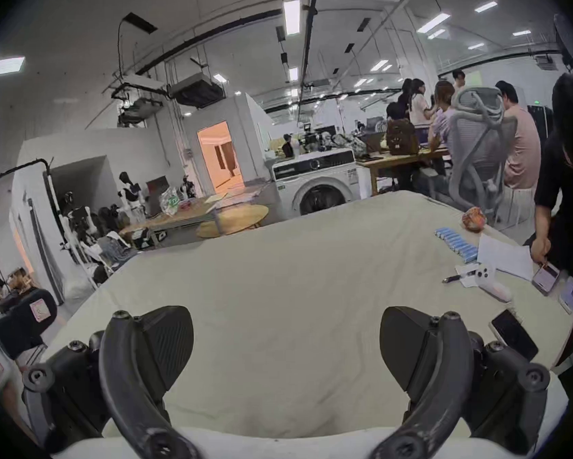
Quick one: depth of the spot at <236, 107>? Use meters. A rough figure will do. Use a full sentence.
The picture puts the spot at <236, 107> at a depth of 5.1 m.

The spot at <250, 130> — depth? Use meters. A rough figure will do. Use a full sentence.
The camera sees the spot at <250, 130> at a depth of 5.4 m.

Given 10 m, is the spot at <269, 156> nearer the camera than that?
yep

